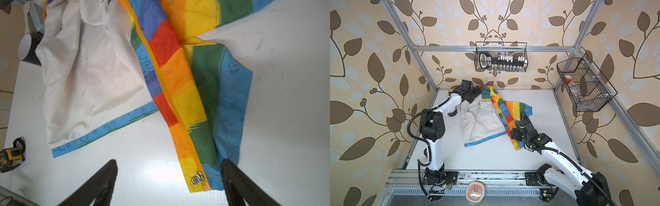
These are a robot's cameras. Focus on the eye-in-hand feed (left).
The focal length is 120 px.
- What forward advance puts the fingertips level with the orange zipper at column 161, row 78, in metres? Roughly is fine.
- 0.14 metres.
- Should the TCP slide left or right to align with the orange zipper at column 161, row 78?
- Left, judging by the image.
